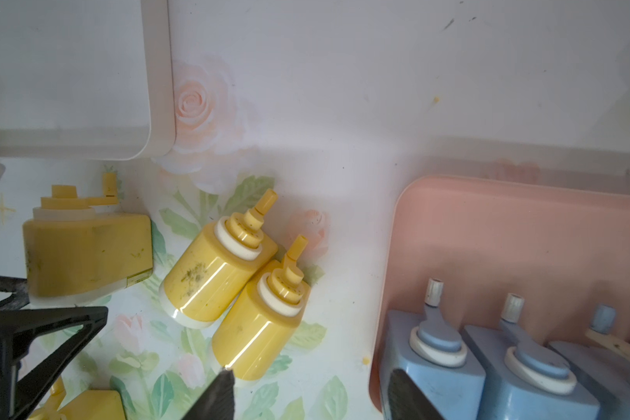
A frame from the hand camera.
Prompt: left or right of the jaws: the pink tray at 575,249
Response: right

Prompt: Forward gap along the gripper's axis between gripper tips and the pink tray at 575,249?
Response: 122 millimetres

